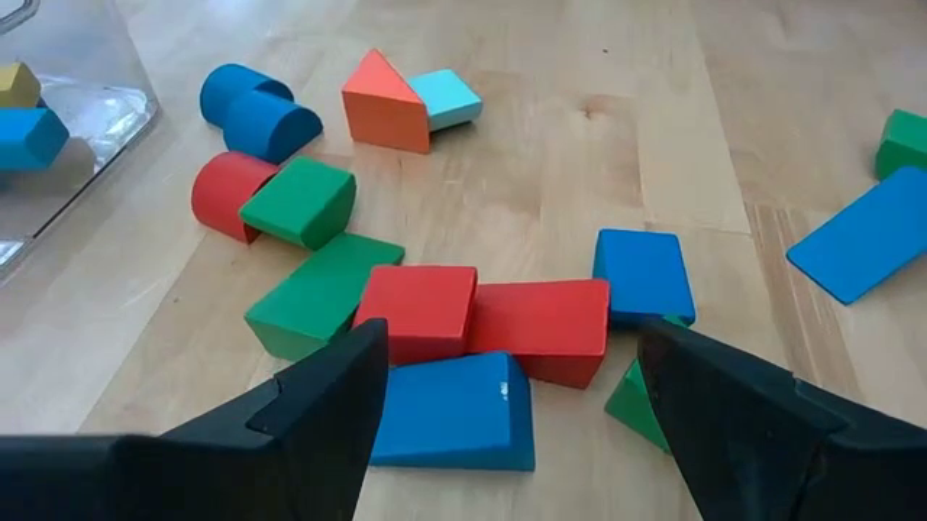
Question: Someone ordered these by distance from the lens, farthest first: the blue block at <455, 424>, then the cyan block at <452, 100>. Is that correct or wrong?
(1) wrong
(2) correct
Answer: (1)

Question: Suppose someone insists the green cube at <304, 311> is not farther from the camera than the cyan block at <452, 100>. Are they right or wrong?
(1) right
(2) wrong
Answer: (1)

Question: Measuring x from the photo's centre, increasing to the right, is the green cube at <304, 311>'s horizontal error positive or negative?
(1) positive
(2) negative
Answer: (2)

Question: If a scanner read this picture from top to bottom, which of the cyan block at <452, 100> or the green cube at <304, 311> would get scanned last?
(1) the cyan block
(2) the green cube
Answer: (2)

Question: If the cyan block at <452, 100> were moved to the other side of the green cube at <304, 311>, which way would it travel in the picture, right or left?
(1) left
(2) right
Answer: (1)

